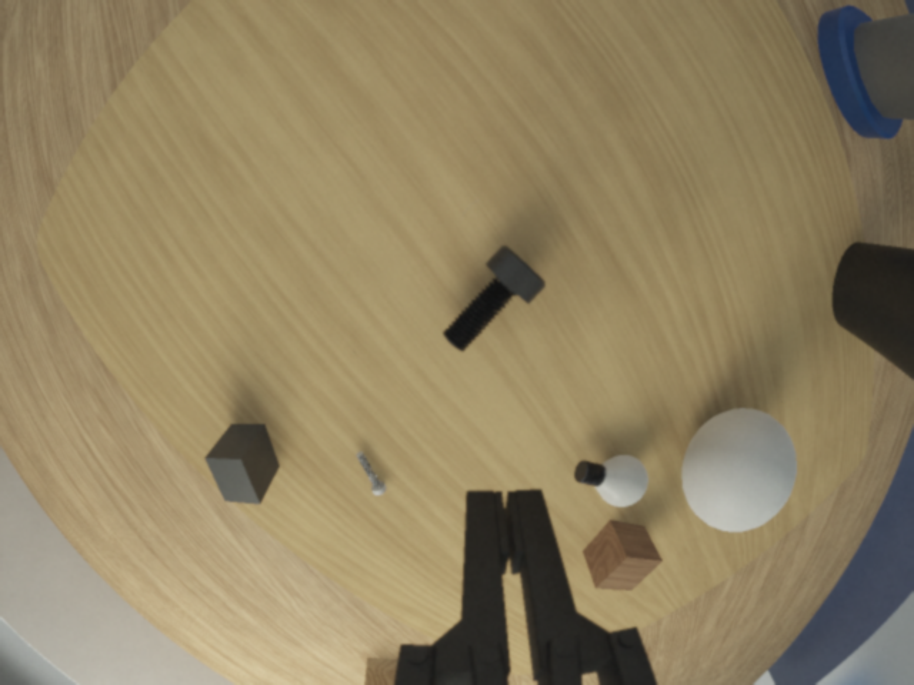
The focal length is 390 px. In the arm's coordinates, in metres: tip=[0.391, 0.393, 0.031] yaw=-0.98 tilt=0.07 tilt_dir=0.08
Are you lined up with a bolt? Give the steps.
Bolt: pixel (494, 297)
Spot straight below the gripper: (483, 401)
Gap right in the picture ≈ 0.001 m
Gap up in the picture ≈ 0.054 m
Picture right, in the arm's axes = (cos(yaw), sin(yaw)) = (cos(-0.98), sin(-0.98)) = (0.557, -0.830)
Picture up, in the arm's axes = (-sin(yaw), cos(yaw)) = (0.830, 0.557)
Move = gap right × picture right + gap up × picture up = 0.001 × (0.557, -0.830) + 0.054 × (0.830, 0.557) = (0.045, 0.029) m
Goal = tip + move = (0.391, 0.393) + (0.045, 0.029) = (0.436, 0.422) m
Distance to move = √(0.045² + 0.029²) = 0.054 m
Lined up (within 0.02 m)? 0.054 ≥ 0.02, so no
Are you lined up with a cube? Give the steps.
Cube: pixel (620, 555)
Spot straight below the gripper: (483, 401)
Gap right in the picture ≈ 0.082 m
Gap up in the picture ≈ -0.092 m
Picture right, in the arm's axes = (cos(yaw), sin(yaw)) = (cos(-0.98), sin(-0.98)) = (0.557, -0.830)
Picture up, in the arm's axes = (-sin(yaw), cos(yaw)) = (0.830, 0.557)
Move = gap right × picture right + gap up × picture up = 0.082 × (0.557, -0.830) + (-0.092) × (0.830, 0.557) = (-0.031, -0.119) m
Goal = tip + move = (0.391, 0.393) + (-0.031, -0.119) = (0.360, 0.274) m
Distance to move = √((-0.031)² + (-0.119)²) = 0.123 m
Lined up (within 0.02 m)? 0.123 ≥ 0.02, so no
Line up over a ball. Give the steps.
Ball: pixel (739, 470)
Spot straight below the gripper: (483, 401)
Gap right in the picture ≈ 0.115 m
Gap up in the picture ≈ -0.014 m
Picture right, in the arm's axes = (cos(yaw), sin(yaw)) = (cos(-0.98), sin(-0.98)) = (0.557, -0.830)
Picture up, in the arm's axes = (-sin(yaw), cos(yaw)) = (0.830, 0.557)
Move = gap right × picture right + gap up × picture up = 0.115 × (0.557, -0.830) + (-0.014) × (0.830, 0.557) = (0.052, -0.103) m
Goal = tip + move = (0.391, 0.393) + (0.052, -0.103) = (0.443, 0.290) m
Distance to move = √(0.052² + (-0.103)²) = 0.115 m
Lined up before the move (within 0.02 m)? 0.115 ≥ 0.02, so no
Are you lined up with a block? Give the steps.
Block: pixel (243, 463)
Spot straight below the gripper: (483, 401)
Gap right in the picture ≈ -0.109 m
Gap up in the picture ≈ -0.017 m
Picture right, in the arm's axes = (cos(yaw), sin(yaw)) = (cos(-0.98), sin(-0.98)) = (0.557, -0.830)
Picture up, in the arm's axes = (-sin(yaw), cos(yaw)) = (0.830, 0.557)
Move = gap right × picture right + gap up × picture up = -0.109 × (0.557, -0.830) + (-0.017) × (0.830, 0.557) = (-0.075, 0.081) m
Goal = tip + move = (0.391, 0.393) + (-0.075, 0.081) = (0.316, 0.474) m
Distance to move = √((-0.075)² + 0.081²) = 0.110 m
Lined up (within 0.02 m)? 0.110 ≥ 0.02, so no
